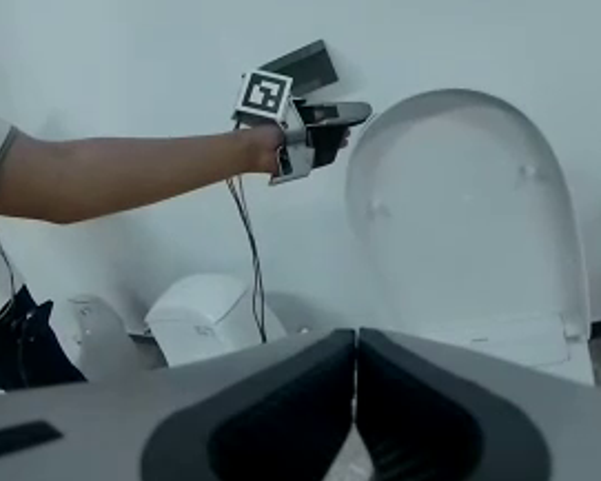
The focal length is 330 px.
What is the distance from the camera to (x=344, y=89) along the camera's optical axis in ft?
2.216

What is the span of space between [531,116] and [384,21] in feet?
1.201

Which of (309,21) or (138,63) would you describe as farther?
(138,63)

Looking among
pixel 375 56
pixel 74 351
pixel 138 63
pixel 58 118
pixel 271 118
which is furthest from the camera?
pixel 74 351

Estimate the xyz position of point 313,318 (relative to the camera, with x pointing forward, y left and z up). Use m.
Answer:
(1.254, -0.045, -0.287)

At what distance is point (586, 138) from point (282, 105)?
637 mm

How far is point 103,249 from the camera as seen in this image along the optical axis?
1.556 m

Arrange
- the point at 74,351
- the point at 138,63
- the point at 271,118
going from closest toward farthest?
the point at 271,118, the point at 138,63, the point at 74,351

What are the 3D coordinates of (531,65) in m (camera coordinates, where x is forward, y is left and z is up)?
(0.488, -0.442, 0.327)

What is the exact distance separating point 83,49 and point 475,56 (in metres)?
1.145

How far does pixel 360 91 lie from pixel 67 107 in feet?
3.611

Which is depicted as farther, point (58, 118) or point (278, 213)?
point (58, 118)

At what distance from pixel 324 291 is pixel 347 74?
2.345ft

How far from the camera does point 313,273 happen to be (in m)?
1.094

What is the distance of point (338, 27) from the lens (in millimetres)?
593

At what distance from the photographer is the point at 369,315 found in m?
1.136

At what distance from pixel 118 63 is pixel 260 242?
705mm

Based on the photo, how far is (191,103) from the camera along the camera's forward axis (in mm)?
856

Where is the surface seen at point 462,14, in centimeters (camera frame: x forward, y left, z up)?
(48.3, -29.6, 41.8)

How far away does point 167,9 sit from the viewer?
70.7 centimetres

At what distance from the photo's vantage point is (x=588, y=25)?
1.287ft

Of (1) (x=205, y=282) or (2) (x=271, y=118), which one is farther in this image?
(1) (x=205, y=282)

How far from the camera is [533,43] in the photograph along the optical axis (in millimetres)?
461
